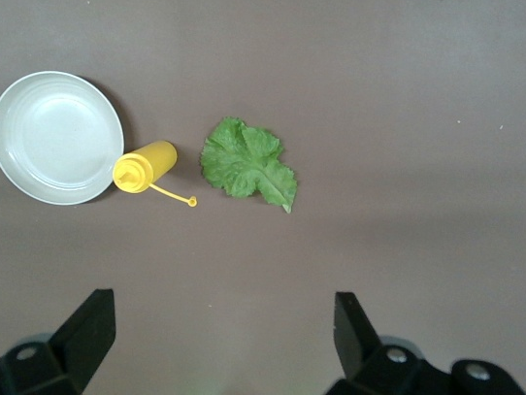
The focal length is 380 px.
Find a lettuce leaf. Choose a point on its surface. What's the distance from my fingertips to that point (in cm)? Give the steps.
Where the fingertips would meet: at (228, 300), depth ≈ 16.4 cm
Lettuce leaf: at (249, 164), depth ≈ 56.3 cm
Forward = object depth - fingertip depth = 56.3 - 16.4 = 39.9 cm
Right of the fingertips ≈ 0.6 cm
Down from the fingertips ≈ -5.9 cm
Distance = √(forward² + right² + down²) = √(39.9² + 0.6² + (-5.9)²) = 40.3 cm
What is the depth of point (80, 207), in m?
0.595
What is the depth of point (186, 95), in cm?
55.8
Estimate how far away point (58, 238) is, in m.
0.606
